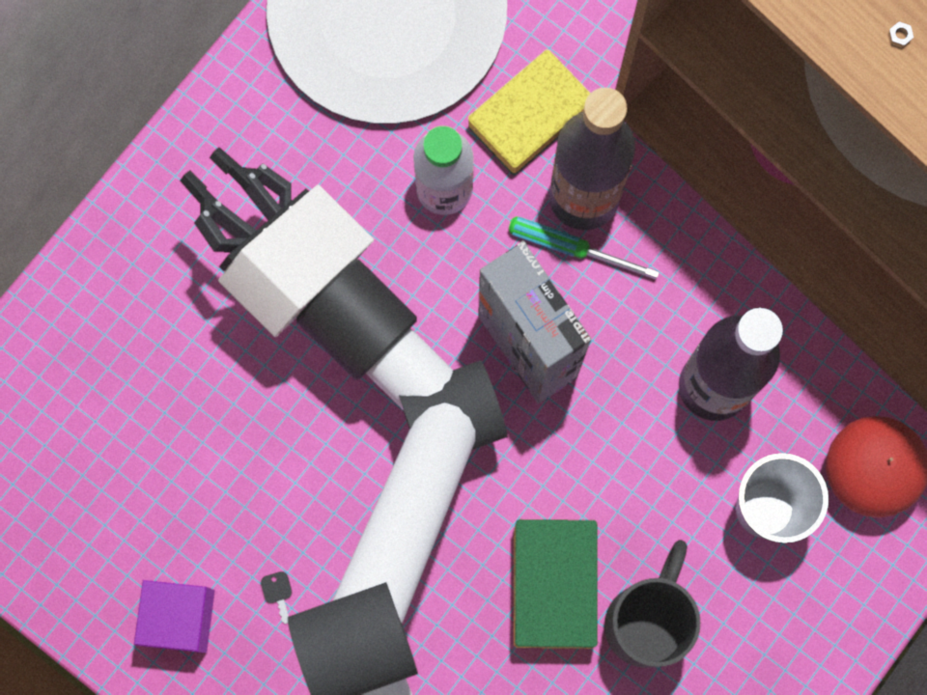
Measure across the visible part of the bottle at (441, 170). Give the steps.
Real span ~ 4.6 cm
Endpoints: (414, 170), (472, 170)
Span in pixels = 472 - 414 = 58 px
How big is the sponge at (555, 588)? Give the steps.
Real span ~ 9.9 cm
Endpoints: (555, 519), (555, 647)
Span in pixels = 647 - 519 = 128 px
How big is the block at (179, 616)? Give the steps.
Real span ~ 5.7 cm
Endpoints: (138, 611), (210, 620)
Span in pixels = sqrt((210 - 138)**2 + (620 - 611)**2) = 73 px
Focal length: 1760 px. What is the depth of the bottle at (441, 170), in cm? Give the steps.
Depth = focal length * real span / span in pixels = 1760 * 4.6 / 58 = 139.6 cm
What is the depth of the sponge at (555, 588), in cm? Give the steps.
Depth = focal length * real span / span in pixels = 1760 * 9.9 / 128 = 136.1 cm
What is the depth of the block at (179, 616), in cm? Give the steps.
Depth = focal length * real span / span in pixels = 1760 * 5.7 / 73 = 137.4 cm
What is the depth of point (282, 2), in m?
1.51
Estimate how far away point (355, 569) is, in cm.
120.4
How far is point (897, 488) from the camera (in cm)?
137.2
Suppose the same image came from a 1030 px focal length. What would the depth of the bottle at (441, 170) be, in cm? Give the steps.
Depth = focal length * real span / span in pixels = 1030 * 4.6 / 58 = 81.7 cm
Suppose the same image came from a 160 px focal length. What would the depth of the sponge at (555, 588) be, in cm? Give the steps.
Depth = focal length * real span / span in pixels = 160 * 9.9 / 128 = 12.4 cm
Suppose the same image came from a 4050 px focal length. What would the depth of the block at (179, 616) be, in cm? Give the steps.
Depth = focal length * real span / span in pixels = 4050 * 5.7 / 73 = 316.2 cm
